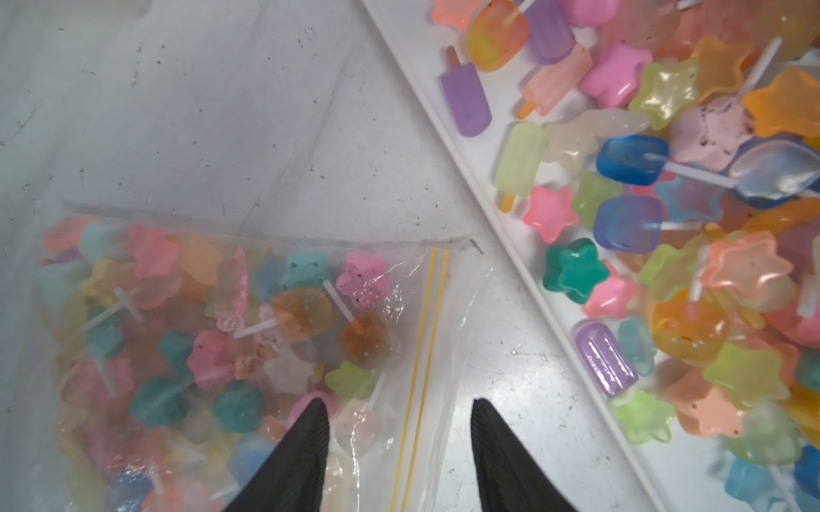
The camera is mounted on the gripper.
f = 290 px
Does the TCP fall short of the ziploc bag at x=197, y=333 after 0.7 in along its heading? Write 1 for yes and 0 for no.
1

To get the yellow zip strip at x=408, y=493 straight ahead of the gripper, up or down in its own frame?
Down.

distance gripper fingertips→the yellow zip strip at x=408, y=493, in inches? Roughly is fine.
3 in.

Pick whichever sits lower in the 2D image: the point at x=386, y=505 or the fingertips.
The point at x=386, y=505.

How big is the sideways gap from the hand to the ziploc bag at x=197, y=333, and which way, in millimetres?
Left: 93 mm.

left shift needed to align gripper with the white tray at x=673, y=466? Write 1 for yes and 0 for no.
0

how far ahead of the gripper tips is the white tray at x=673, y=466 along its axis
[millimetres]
8 mm.

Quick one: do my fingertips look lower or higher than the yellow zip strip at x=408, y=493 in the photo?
Higher.

